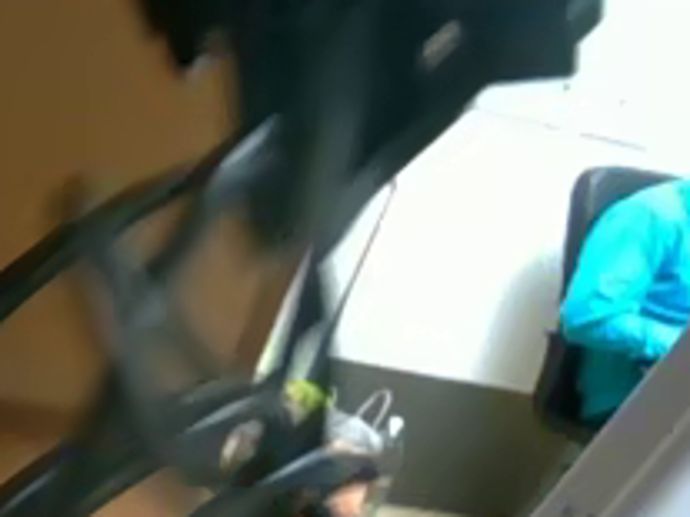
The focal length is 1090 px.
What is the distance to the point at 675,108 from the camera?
9.545 ft

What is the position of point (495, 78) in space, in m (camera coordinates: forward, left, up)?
(0.250, -0.029, 0.037)

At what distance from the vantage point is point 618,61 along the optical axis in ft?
9.256

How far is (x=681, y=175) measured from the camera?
2.969m

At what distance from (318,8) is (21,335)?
29.96 inches

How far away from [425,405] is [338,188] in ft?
9.390

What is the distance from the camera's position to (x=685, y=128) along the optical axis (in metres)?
2.936

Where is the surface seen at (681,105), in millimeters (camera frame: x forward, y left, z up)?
(2911, -762, 348)

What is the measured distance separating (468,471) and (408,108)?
3003 mm

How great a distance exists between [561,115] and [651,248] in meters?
0.451

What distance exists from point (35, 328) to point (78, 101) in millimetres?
200

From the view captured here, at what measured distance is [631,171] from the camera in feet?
9.144

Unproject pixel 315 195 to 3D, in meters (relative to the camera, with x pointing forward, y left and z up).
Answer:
(0.200, 0.006, 0.011)

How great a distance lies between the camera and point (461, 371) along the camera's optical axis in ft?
9.927

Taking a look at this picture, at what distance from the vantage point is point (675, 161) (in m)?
2.958

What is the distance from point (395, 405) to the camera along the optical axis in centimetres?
300.8

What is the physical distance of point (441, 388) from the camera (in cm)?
303.3
